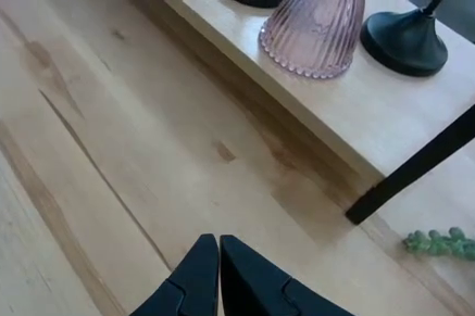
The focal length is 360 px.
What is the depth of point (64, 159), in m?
0.230
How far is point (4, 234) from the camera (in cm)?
19.8
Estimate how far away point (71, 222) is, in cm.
20.8
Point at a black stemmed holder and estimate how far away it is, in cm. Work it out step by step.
Location: (400, 38)
Edges: (364, 46), (438, 37)
Size in pixels = sqrt((438 - 364)^2 + (46 - 37)^2) = 75 px
Physical size ≈ 5.3 cm
Depth = focal length * physical size / size in pixels = 360 * 5.3 / 75 = 25.4 cm
